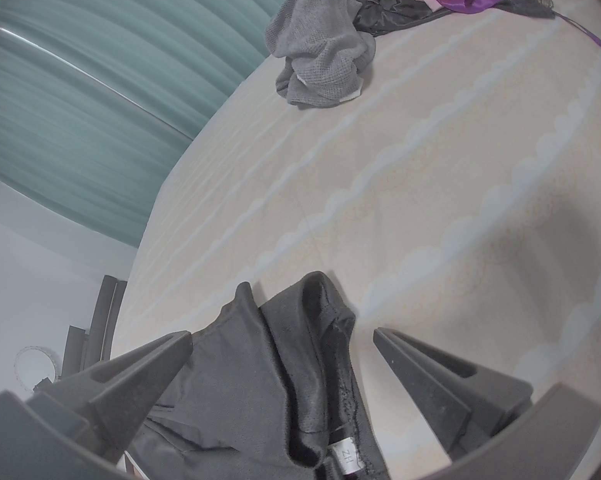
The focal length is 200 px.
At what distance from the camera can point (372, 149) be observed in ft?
0.496

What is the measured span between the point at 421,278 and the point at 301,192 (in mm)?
126

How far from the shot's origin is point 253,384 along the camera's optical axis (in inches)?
5.17

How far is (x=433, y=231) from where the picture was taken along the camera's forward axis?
0.103 m

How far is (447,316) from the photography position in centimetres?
8.4

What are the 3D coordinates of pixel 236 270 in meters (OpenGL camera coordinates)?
(-0.068, -0.032, -0.204)

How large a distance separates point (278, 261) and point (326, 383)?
102 mm

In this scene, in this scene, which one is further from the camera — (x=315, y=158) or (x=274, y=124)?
(x=274, y=124)

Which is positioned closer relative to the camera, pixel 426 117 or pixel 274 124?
pixel 426 117

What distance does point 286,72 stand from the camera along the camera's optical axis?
0.919ft

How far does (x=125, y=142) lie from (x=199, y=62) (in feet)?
2.888

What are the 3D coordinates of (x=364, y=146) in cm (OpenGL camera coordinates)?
(5.6, 7.9, -15.7)

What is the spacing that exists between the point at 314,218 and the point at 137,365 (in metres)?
0.147

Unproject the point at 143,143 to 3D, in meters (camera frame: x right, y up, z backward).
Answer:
(-1.234, 0.775, -1.197)

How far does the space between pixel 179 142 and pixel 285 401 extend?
1.743m

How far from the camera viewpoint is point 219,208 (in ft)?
0.970

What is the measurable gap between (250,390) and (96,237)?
9.030 ft

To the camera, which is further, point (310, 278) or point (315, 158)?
point (315, 158)

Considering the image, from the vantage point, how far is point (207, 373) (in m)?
0.162

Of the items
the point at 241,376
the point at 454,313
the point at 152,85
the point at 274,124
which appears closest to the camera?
the point at 454,313

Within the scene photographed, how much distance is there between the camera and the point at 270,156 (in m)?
0.253

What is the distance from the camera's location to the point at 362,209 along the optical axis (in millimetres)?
138

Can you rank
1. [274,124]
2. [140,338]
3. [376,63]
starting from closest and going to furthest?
[376,63], [274,124], [140,338]
